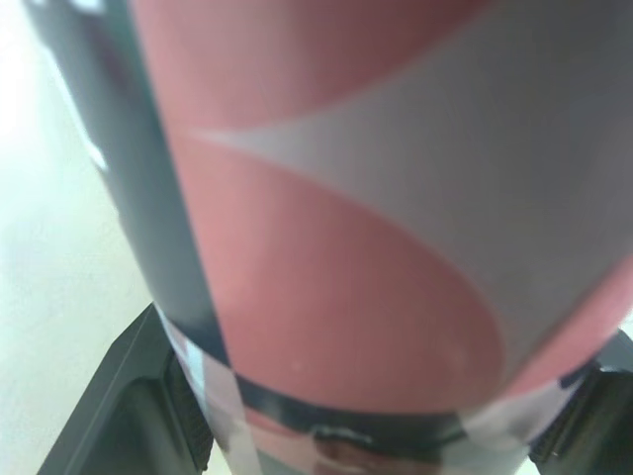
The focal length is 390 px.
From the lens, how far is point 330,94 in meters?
0.039

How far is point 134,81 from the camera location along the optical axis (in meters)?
0.043

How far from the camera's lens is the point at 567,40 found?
0.114ft

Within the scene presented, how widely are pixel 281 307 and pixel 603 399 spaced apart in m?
0.054

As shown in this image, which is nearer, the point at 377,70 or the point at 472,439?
the point at 377,70

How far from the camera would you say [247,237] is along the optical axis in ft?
0.153

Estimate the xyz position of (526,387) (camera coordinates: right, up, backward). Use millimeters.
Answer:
(31, -23, -58)

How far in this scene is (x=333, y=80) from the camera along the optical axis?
1.50 inches

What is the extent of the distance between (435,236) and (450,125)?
0.039ft

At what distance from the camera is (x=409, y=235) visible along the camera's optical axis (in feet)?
0.140

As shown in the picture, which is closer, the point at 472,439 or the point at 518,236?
the point at 518,236

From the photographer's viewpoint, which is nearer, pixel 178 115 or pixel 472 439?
pixel 178 115

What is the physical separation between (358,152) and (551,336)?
0.126ft

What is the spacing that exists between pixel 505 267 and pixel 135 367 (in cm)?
5.7

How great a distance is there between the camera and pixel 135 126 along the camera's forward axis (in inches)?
1.83

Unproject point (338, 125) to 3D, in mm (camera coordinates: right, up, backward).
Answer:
(2, 11, -40)

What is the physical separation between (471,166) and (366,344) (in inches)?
1.00

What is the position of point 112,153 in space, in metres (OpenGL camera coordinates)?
(-0.027, 0.011, -0.051)

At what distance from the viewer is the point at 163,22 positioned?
0.038m

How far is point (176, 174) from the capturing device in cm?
4.7
